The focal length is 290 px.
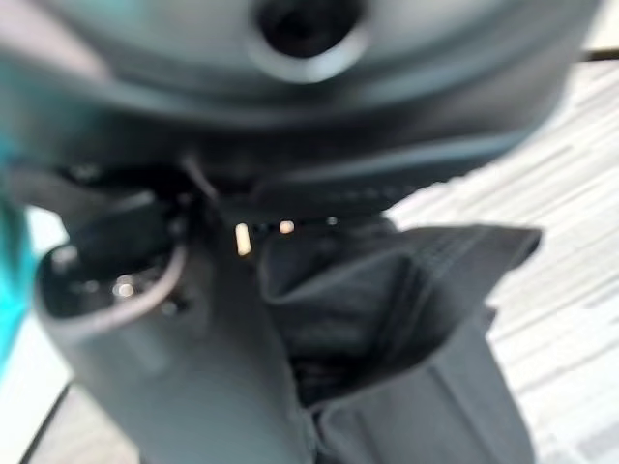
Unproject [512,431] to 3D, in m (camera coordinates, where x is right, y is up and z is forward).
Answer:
(0.097, -0.090, 0.138)

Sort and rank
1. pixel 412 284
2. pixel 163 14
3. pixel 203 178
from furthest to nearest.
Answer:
pixel 412 284
pixel 203 178
pixel 163 14

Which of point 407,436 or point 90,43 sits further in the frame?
point 407,436

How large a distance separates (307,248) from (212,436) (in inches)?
2.60

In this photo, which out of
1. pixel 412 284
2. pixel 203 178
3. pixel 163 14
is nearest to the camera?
pixel 163 14

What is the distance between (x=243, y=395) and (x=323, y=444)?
0.052 meters

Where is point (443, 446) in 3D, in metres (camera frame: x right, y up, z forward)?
(0.057, -0.086, 0.123)

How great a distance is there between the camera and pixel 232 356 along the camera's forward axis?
0.069 meters

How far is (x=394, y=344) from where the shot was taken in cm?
10.3

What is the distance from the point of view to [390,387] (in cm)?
10.3

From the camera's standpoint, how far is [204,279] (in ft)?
0.210

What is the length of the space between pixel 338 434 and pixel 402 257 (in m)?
0.069

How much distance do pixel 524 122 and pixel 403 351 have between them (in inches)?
2.99

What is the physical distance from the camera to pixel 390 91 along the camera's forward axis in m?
0.051

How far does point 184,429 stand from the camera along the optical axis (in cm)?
7.0

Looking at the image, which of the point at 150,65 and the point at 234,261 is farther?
the point at 234,261

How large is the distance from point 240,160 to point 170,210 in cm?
2.1

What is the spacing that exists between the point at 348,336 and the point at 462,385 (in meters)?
0.051

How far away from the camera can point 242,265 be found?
0.082 m

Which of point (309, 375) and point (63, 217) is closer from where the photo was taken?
point (63, 217)

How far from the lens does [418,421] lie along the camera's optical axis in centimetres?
11.1

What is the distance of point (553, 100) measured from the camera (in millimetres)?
61

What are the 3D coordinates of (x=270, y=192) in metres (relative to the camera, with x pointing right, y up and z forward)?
(-0.009, 0.012, 0.070)
